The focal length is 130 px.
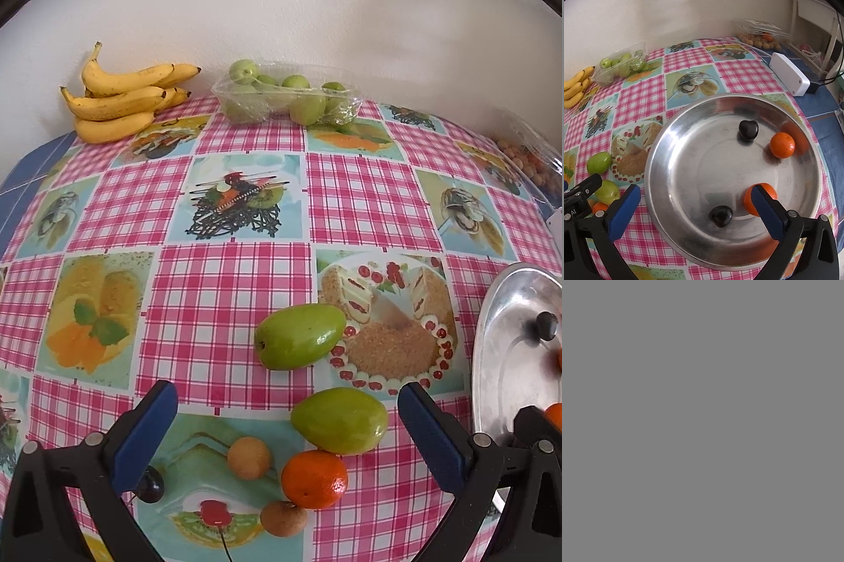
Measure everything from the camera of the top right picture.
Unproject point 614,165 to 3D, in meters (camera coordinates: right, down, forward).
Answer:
(-0.157, 0.044, 0.190)

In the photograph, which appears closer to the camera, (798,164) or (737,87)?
(798,164)

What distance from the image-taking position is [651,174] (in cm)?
14.8

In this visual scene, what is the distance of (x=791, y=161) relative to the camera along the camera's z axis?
16.4cm

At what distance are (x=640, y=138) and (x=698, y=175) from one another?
0.120m

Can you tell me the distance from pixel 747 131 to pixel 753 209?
0.100 meters

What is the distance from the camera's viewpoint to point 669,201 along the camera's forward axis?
152 mm

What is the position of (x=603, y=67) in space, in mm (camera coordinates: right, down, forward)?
(-322, -250, 292)

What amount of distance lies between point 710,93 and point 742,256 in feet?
0.859

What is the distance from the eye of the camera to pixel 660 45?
362 millimetres

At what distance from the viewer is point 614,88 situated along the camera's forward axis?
11.42 inches

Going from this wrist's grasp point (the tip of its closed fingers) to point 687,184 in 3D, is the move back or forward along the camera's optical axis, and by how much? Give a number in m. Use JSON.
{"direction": "forward", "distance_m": 0.042}

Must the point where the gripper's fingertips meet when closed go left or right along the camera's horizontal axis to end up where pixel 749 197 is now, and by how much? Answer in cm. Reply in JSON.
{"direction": "right", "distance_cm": 5.9}

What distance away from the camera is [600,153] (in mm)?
173

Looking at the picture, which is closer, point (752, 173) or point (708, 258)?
point (708, 258)

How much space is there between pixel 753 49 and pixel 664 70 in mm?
268

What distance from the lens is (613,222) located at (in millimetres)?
52

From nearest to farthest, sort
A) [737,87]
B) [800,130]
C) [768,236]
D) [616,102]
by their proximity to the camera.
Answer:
1. [768,236]
2. [800,130]
3. [737,87]
4. [616,102]

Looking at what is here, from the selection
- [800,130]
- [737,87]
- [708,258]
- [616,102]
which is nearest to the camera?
[708,258]

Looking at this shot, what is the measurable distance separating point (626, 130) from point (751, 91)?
0.822ft

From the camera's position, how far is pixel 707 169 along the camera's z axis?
0.176m

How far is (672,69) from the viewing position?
0.937 feet

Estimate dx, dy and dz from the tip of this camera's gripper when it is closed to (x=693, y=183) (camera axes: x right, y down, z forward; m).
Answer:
(-0.006, 0.013, 0.042)

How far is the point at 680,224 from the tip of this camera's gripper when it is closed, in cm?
6.3

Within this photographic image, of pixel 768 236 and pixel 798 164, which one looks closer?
pixel 768 236

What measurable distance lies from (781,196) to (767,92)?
0.628ft

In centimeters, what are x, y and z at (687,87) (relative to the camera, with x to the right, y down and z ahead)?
(-3.2, -10.8, 25.2)
